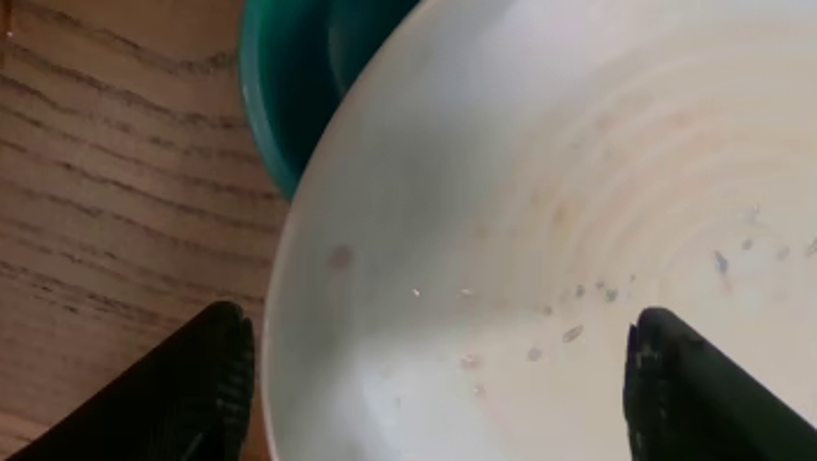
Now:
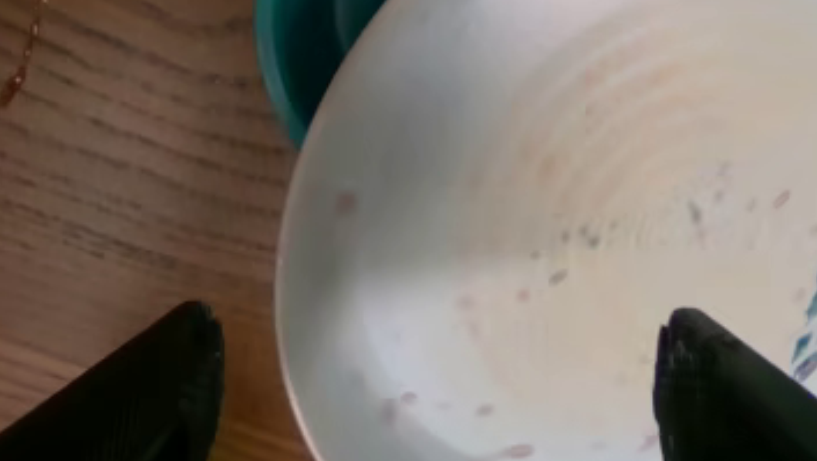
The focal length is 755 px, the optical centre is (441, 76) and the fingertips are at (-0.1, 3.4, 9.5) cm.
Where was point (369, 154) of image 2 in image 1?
[367, 203]
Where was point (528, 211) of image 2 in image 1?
[540, 264]
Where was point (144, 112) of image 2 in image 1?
[119, 155]
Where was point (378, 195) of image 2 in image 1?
[377, 249]
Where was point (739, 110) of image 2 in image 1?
[769, 152]
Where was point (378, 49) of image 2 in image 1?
[379, 89]
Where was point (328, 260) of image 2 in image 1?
[323, 321]
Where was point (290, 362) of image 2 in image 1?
[278, 434]
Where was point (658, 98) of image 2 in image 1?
[683, 140]
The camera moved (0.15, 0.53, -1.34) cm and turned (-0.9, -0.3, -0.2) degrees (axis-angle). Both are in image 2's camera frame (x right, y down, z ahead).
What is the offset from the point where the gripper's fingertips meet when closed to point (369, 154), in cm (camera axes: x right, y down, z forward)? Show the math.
In image 1: (367, 203)
Lens distortion: small
With the camera's turn undone = (367, 203) rotated by (0.9, 0.3, 0.2) degrees = (371, 191)
Disparity in y = 191 - 154 = 37 px
Pixels from centre = 191 - 76 = 115 px
Depth = (focal length * move down - pixels from centre * move ahead) / disparity = (755 * 0.53 - 115 * (-1.34)) / 37 = (400.15 - (-154.1)) / 37 = 554.25 / 37 = 15.0 cm
Right of the camera = (x - centre x) * depth / focal length = (369 - 441) * 15.0 / 755 = -1.4 cm
Down from the camera = (y - centre y) * depth / focal length = (154 - 76) * 15.0 / 755 = 1.5 cm
From the fingertips = (right, down, depth) - fingertips = (-1.4, 1.5, 15.0) - (-0.1, 3.4, 9.5) = (-1.3, -1.9, 5.5) cm
Between the fingers? no
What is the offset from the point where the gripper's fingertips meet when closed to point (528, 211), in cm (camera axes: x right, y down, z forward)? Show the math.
In image 1: (540, 264)
Lens distortion: small
With the camera's turn undone = (540, 264) rotated by (0.9, 0.3, 0.2) degrees = (543, 252)
Disparity in y = 252 - 211 = 41 px
Pixels from centre = 252 - 76 = 176 px
Depth = (focal length * move down - pixels from centre * move ahead) / disparity = (755 * 0.53 - 176 * (-1.34)) / 41 = (400.15 - (-235.84)) / 41 = 635.99 / 41 = 15.5 cm
Right of the camera = (x - centre x) * depth / focal length = (528 - 441) * 15.5 / 755 = 1.8 cm
Down from the camera = (y - centre y) * depth / focal length = (211 - 76) * 15.5 / 755 = 2.8 cm
From the fingertips = (right, down, depth) - fingertips = (1.8, 2.8, 15.5) - (-0.1, 3.4, 9.5) = (1.9, -0.6, 6.0) cm
Between the fingers? no
